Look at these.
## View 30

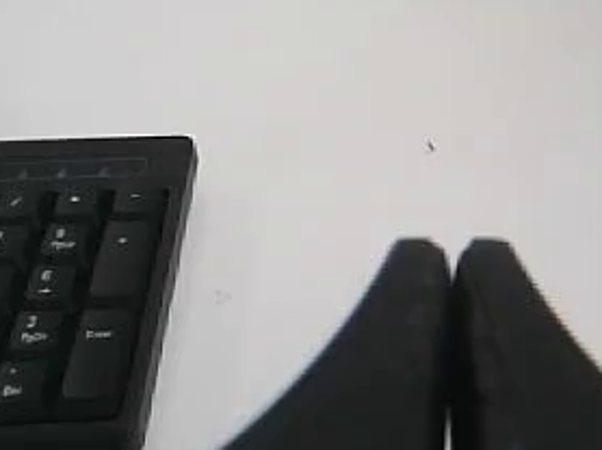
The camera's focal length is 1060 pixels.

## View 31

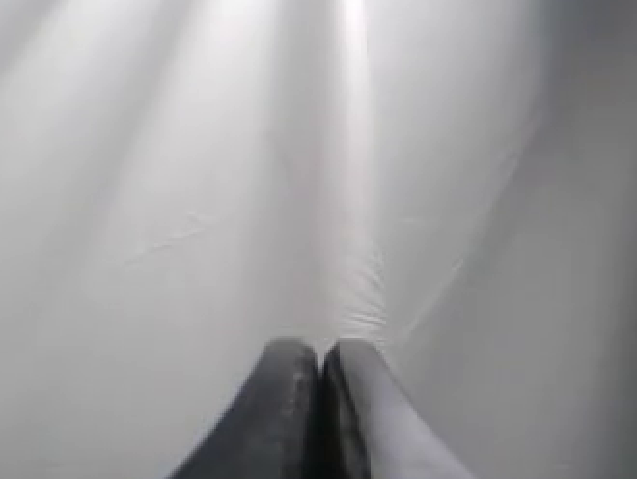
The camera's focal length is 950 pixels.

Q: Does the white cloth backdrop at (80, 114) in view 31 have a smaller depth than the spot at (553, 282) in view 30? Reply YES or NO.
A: NO
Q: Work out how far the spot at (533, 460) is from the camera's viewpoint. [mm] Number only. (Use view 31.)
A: 921
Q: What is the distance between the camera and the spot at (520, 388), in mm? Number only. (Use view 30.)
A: 84
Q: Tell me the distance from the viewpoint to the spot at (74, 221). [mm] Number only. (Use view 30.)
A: 371
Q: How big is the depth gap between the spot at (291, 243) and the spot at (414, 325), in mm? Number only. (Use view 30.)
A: 294
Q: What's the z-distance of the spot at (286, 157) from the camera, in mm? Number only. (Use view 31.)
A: 919
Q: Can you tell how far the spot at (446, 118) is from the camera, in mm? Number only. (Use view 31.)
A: 954
